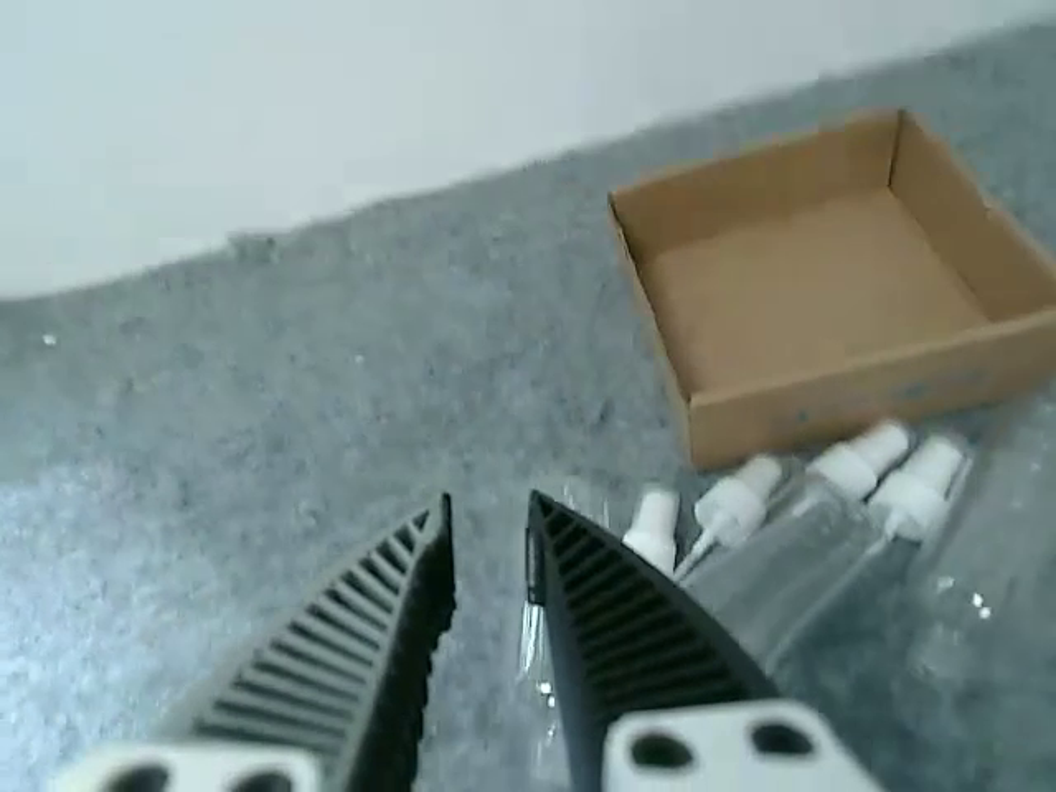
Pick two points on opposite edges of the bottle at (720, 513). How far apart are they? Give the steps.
Real span ≈ 2.4 cm
Edges: (703, 496), (746, 539)
Apparent span = √((746 − 703)² + (539 − 496)²) = 61 px
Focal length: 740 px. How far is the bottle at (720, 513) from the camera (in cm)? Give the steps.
Depth = focal length × real span / apparent span = 740 × 2.4 / 61 = 29.1 cm
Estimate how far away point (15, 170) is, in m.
0.472
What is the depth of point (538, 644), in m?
0.306
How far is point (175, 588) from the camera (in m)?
0.365
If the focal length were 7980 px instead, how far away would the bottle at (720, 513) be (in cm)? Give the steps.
Depth = focal length × real span / apparent span = 7980 × 2.4 / 61 = 314.0 cm
